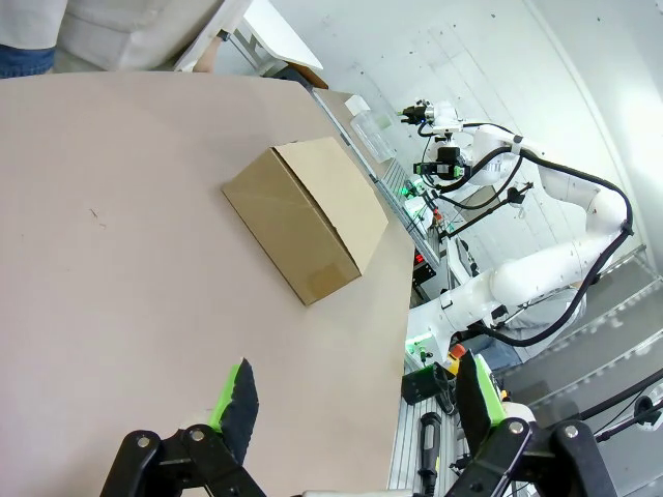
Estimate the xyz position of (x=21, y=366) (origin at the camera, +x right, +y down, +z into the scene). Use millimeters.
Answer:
(-189, 68, 165)

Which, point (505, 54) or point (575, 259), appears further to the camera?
point (505, 54)

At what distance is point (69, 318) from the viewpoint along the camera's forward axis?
8.32 inches

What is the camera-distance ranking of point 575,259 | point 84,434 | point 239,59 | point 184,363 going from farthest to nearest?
point 239,59, point 575,259, point 184,363, point 84,434

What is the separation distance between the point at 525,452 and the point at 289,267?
36.8 centimetres

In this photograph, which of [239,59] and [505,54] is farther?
[505,54]

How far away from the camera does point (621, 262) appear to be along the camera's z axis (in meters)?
3.241

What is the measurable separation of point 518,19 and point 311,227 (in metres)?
3.453

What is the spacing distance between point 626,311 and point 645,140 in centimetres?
160.3

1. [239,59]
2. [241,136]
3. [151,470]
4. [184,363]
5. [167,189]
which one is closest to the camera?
[151,470]

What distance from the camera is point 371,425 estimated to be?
1.450ft

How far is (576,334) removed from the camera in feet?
9.941

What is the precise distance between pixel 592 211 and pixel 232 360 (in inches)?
35.11

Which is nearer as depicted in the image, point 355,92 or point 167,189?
point 167,189

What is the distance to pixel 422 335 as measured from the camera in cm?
98.2

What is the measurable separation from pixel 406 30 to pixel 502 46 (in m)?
0.883

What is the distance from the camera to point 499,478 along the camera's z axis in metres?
0.073

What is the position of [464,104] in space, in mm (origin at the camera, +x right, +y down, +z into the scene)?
(1205, -1364, 3085)

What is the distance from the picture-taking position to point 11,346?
0.165 metres

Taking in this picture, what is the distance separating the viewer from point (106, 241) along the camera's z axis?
0.268 m

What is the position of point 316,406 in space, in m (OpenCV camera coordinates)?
(-0.016, 0.163, 0.380)

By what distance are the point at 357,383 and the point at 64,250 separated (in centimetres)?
37.6

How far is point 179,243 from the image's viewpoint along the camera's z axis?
340mm
